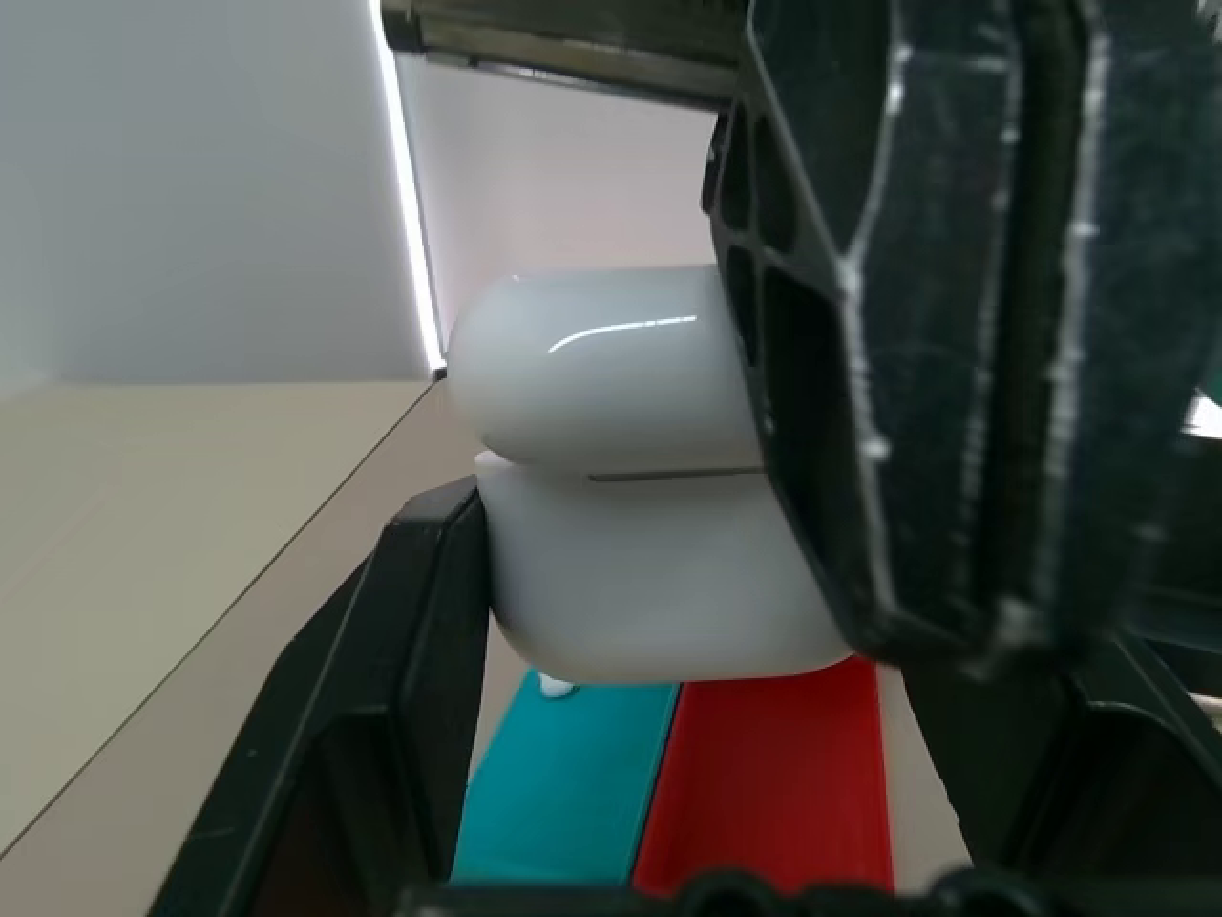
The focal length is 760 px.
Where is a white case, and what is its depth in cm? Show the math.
Location: (631, 507)
Opposite edges: (595, 271), (685, 681)
Size in pixels = √((685 - 595)² + (681 - 271)²) = 420 px
Actual size ≈ 4.8 cm
Depth = focal length × actual size / size in pixels = 760 × 4.8 / 420 = 8.7 cm
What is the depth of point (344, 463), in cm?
54.4
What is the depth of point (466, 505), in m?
0.087
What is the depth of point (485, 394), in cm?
7.3
